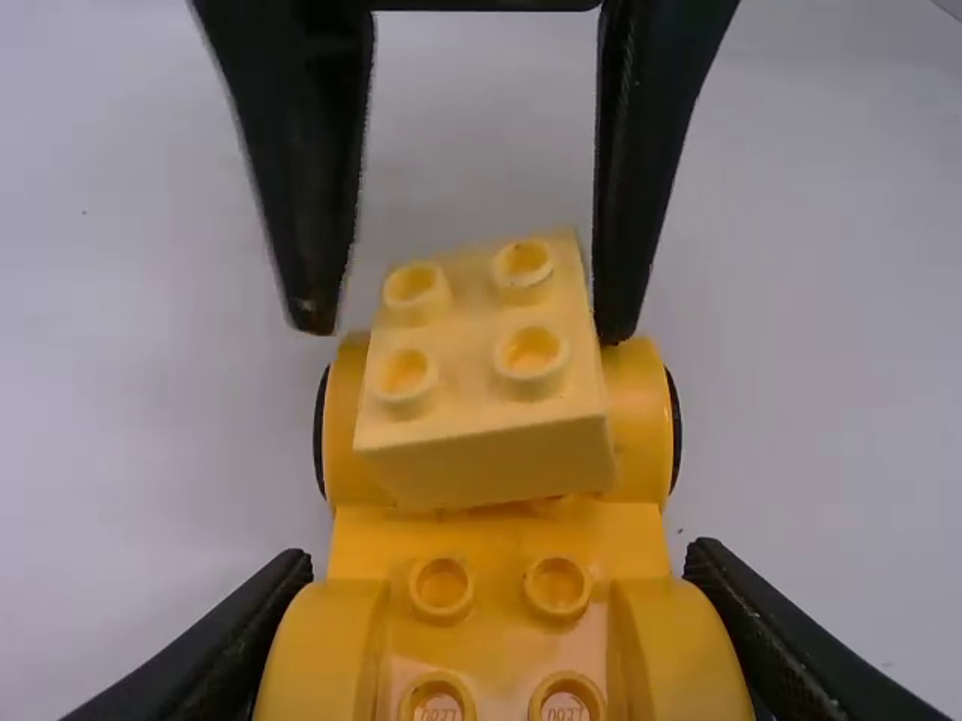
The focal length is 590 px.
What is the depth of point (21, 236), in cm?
16.3
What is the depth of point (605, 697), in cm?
7.7
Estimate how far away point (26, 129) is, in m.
0.200
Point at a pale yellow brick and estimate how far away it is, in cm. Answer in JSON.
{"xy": [504, 455], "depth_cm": 7.7}
